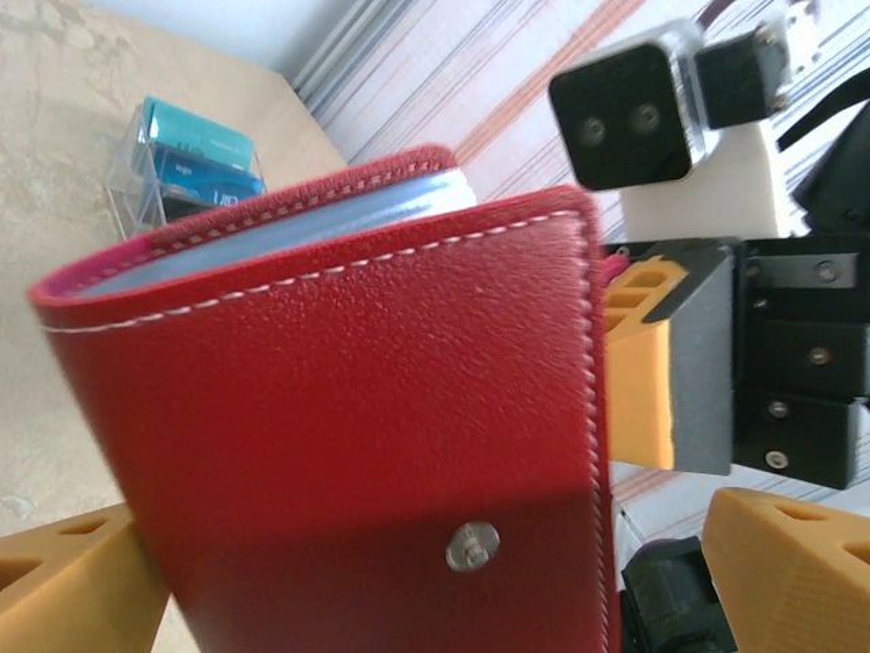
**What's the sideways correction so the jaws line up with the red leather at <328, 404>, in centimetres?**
left 1.4 centimetres

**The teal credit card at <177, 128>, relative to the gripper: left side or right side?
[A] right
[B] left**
B

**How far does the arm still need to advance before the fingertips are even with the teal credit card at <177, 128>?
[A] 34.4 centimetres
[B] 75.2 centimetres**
A

